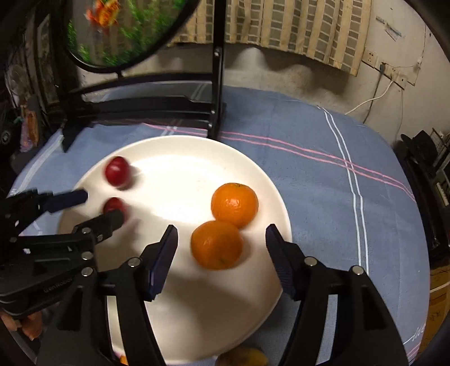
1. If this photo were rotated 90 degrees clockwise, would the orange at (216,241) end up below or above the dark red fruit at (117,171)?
below
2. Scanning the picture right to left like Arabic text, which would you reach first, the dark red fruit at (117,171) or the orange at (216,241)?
the orange
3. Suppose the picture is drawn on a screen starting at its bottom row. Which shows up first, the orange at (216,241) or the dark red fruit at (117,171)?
the orange
